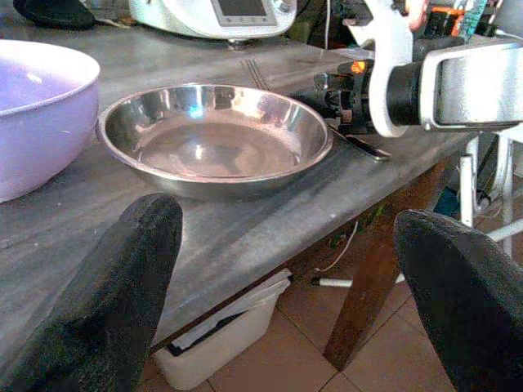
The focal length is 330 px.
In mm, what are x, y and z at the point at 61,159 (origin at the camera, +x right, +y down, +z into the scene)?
(-113, -20, 183)

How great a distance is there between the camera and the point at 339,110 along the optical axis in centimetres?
29.0

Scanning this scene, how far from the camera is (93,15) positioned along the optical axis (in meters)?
0.571

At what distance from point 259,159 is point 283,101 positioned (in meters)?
0.063

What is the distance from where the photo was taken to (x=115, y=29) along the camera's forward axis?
1.888 ft

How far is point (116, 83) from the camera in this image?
36.8 centimetres

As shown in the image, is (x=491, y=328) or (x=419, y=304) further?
(x=419, y=304)

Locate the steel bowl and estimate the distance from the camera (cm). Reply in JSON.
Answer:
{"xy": [216, 138], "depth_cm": 26.7}

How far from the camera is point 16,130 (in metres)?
0.148

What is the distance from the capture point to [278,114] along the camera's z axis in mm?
287

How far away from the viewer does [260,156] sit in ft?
0.851

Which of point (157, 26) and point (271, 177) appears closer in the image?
point (271, 177)

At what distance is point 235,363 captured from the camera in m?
0.843

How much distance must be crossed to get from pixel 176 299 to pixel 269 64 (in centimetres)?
42.3

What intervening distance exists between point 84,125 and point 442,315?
19.1 cm

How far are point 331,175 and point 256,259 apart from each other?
4.01 inches

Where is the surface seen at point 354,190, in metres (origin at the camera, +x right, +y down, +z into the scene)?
(0.065, -0.004, 0.241)

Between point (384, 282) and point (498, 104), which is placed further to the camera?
point (384, 282)
